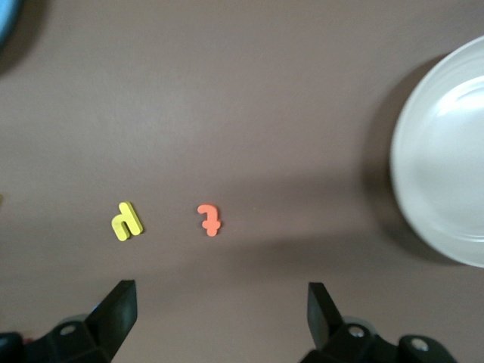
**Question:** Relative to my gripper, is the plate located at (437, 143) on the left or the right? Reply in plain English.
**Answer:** Right, as far as I can tell.

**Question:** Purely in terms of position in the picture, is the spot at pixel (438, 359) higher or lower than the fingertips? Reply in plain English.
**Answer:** The spot at pixel (438, 359) is lower in the picture.

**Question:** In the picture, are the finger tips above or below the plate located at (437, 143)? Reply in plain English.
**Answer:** The finger tips appear below the plate located at (437, 143) in the picture.

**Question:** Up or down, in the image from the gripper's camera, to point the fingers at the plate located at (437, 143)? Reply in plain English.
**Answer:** I'd say up.

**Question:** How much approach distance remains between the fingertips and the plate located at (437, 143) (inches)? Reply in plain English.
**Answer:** Still 4.0 inches.

